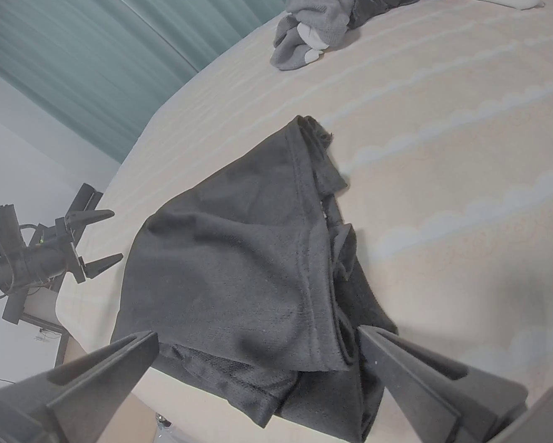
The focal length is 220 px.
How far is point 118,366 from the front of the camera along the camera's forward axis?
0.176 feet

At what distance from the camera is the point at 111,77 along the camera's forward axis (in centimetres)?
131.7

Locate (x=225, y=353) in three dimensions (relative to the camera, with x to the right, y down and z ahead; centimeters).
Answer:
(-2.9, 7.9, 11.4)

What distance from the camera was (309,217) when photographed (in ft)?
0.499

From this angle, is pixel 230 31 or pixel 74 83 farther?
pixel 74 83

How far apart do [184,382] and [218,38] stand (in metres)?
1.742

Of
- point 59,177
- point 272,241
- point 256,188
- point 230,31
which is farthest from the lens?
point 59,177

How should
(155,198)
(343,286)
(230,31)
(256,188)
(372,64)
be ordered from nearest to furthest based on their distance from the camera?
(343,286) < (256,188) < (372,64) < (155,198) < (230,31)

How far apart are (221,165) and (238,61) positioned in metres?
0.564

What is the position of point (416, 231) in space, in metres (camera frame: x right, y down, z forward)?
(0.084, 0.005, 0.119)

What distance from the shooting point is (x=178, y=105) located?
0.803 m

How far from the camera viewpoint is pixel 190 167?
1.166 feet

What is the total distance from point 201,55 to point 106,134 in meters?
1.462

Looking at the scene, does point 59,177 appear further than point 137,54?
Yes

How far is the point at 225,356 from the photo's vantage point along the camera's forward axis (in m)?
0.113

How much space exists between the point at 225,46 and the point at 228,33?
9.5 cm

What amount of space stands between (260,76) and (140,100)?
1.825 metres

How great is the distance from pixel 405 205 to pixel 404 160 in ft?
0.125

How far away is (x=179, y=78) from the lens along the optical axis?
1.408 meters

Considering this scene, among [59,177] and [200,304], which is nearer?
[200,304]

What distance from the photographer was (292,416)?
0.088 meters

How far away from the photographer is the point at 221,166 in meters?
0.285

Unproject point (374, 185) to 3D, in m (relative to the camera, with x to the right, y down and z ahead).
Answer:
(0.071, -0.026, 0.149)
